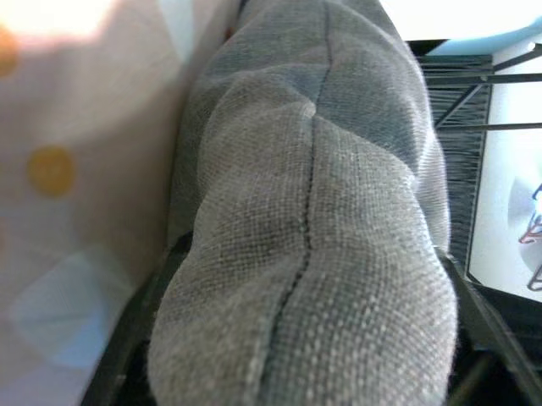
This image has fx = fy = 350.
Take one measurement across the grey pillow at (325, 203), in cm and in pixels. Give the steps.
Actual span ≈ 9.2 cm
Endpoints: (171, 203), (447, 203)
Apparent span = 447 - 171 = 276 px
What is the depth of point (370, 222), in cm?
6.0
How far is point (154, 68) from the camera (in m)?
0.10
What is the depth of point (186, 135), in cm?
10.9
